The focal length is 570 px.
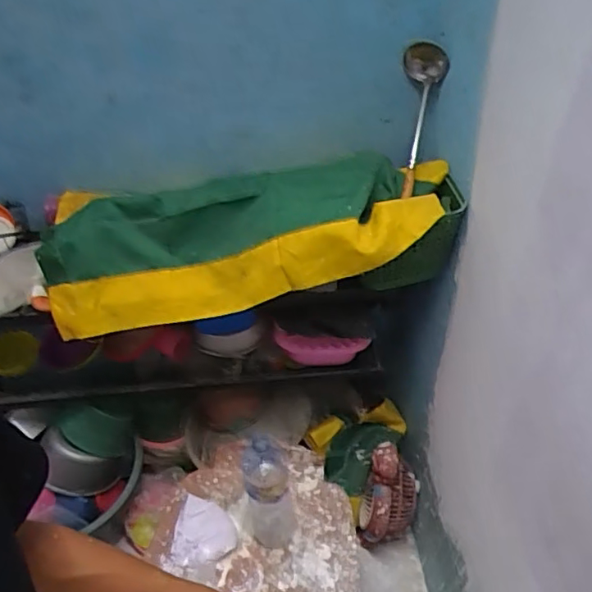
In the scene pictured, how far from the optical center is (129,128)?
1207mm

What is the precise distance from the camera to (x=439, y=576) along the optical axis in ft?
4.472

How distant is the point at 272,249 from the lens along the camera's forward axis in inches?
40.64

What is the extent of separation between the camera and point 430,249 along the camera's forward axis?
110.9 cm

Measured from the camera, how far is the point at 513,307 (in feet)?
3.188

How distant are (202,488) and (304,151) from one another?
0.781 m

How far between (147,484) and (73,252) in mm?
782

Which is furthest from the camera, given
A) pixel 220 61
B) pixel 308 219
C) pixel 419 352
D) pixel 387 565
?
pixel 387 565

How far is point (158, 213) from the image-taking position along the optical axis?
112.3 cm

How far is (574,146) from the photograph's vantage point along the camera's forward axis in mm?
743

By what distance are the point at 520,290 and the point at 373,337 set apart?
0.377m

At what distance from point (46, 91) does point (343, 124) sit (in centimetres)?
60.4

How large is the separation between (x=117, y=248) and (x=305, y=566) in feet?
2.375

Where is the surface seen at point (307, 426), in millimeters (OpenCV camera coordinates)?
(29, 340, 1480)

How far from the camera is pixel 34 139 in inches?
44.88

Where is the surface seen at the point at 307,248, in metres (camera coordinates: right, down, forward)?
(0.019, -0.084, 0.999)

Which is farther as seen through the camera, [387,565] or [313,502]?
[387,565]

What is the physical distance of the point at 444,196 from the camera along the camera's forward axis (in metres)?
1.088

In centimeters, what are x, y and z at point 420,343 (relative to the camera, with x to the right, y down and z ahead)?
(27.8, 10.5, 127.2)

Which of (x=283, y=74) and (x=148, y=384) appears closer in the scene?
(x=283, y=74)

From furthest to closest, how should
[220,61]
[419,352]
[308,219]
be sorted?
[419,352] > [220,61] > [308,219]

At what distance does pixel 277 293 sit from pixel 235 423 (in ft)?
1.859

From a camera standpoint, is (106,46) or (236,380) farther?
(236,380)
